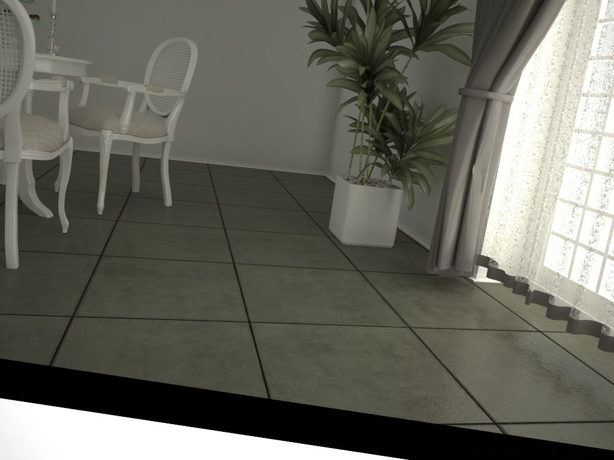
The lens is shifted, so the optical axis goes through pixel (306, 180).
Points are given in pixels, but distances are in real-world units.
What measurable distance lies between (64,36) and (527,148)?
13.7 feet

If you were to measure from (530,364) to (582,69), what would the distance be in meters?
1.15

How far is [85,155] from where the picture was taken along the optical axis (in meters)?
4.76

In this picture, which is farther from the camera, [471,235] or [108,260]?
[471,235]

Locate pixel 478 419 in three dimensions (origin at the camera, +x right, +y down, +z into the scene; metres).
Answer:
(0.48, 0.67, 1.47)

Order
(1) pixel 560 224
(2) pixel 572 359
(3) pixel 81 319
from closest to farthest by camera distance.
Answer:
(3) pixel 81 319 < (2) pixel 572 359 < (1) pixel 560 224

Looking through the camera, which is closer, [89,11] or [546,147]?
[546,147]

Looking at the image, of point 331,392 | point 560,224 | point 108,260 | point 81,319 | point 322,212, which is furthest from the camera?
point 322,212

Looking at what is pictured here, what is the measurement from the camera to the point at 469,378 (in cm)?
169

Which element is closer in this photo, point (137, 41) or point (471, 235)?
point (471, 235)

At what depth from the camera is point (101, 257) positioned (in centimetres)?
230

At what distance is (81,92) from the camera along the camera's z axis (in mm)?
4925

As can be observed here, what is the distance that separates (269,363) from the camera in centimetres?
161

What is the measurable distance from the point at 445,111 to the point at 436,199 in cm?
60

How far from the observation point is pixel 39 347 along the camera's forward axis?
59.9 inches

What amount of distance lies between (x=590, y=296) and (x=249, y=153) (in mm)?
3885

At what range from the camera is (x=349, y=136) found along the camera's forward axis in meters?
5.00

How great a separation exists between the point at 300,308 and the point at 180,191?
6.61ft

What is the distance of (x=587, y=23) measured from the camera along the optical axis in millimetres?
2096

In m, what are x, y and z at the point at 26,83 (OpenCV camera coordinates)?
(-1.01, -0.35, 1.91)

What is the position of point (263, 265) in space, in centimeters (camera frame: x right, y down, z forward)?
(-21, 40, 250)

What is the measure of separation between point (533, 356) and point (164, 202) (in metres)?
2.30

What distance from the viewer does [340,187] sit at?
3165 mm
